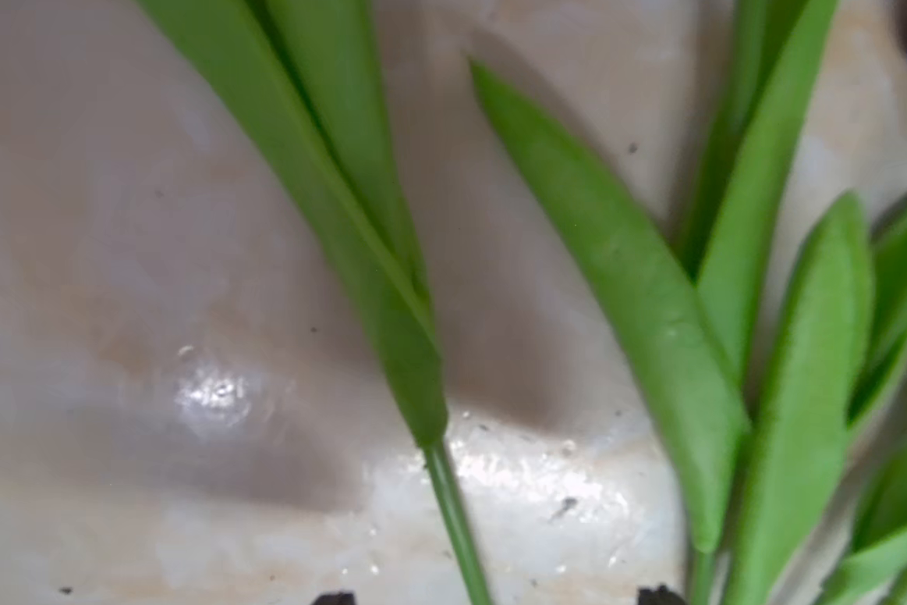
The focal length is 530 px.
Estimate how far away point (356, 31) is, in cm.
7.2
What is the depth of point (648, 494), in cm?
13.0
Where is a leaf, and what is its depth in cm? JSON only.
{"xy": [628, 265], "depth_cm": 10.0}
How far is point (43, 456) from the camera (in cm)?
10.0
